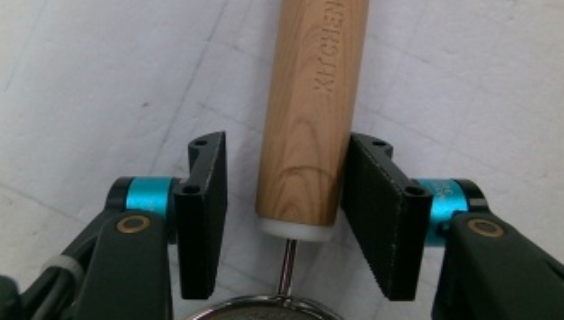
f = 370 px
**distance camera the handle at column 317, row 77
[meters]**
0.094 m.

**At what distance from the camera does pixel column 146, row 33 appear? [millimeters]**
105 mm.

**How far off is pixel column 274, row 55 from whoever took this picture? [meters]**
0.108 m.

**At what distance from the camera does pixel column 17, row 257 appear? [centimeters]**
10.1 cm.

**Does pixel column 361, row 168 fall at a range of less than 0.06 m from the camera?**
No.

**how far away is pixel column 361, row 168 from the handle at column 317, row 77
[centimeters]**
2.6 cm.

